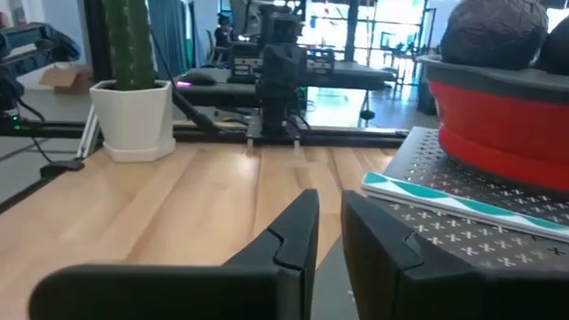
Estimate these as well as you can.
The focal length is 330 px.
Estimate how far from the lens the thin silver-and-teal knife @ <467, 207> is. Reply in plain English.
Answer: 181 millimetres.
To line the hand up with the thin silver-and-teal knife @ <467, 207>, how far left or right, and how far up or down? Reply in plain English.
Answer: Approximately 81 millimetres to the right and 40 millimetres down.
